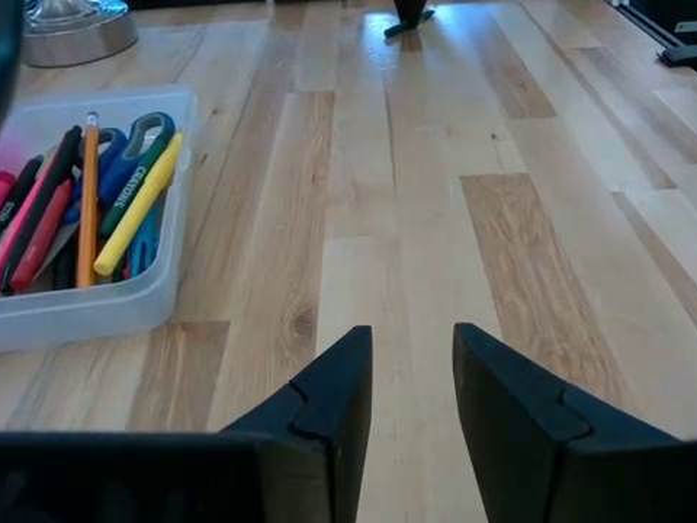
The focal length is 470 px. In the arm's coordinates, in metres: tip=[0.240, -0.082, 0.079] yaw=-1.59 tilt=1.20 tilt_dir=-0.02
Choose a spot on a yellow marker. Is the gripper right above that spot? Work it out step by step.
Yellow marker: at (163, 169)
Spot straight below the gripper: (403, 505)
Offset right in the image ≈ -0.138 m
Offset up in the image ≈ 0.184 m
Image right, in the arm's axes = (cos(yaw), sin(yaw)) = (cos(-1.59), sin(-1.59)) = (-0.019, -1.000)
Image up, in the arm's axes = (-sin(yaw), cos(yaw)) = (1.000, -0.019)
Move = offset right × image right + offset up × image up = -0.138 × (-0.019, -1.000) + 0.184 × (1.000, -0.019) = (0.187, 0.135) m
Target = tip + move = (0.240, -0.082) + (0.187, 0.135) = (0.427, 0.053) m
Distance to move = √(0.187² + 0.135²) = 0.231 m
Lined up (within 0.02 m)? 0.231 ≥ 0.02, so no
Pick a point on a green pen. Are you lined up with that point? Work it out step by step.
Green pen: at (115, 212)
Spot straight below the gripper: (403, 505)
Offset right in the image ≈ -0.154 m
Offset up in the image ≈ 0.147 m
Image right, in the arm's axes = (cos(yaw), sin(yaw)) = (cos(-1.59), sin(-1.59)) = (-0.019, -1.000)
Image up, in the arm's axes = (-sin(yaw), cos(yaw)) = (1.000, -0.019)
Move = offset right × image right + offset up × image up = -0.154 × (-0.019, -1.000) + 0.147 × (1.000, -0.019) = (0.150, 0.151) m
Target = tip + move = (0.240, -0.082) + (0.150, 0.151) = (0.390, 0.069) m
Distance to move = √(0.150² + 0.151²) = 0.213 m
Lined up (within 0.02 m)? 0.213 ≥ 0.02, so no
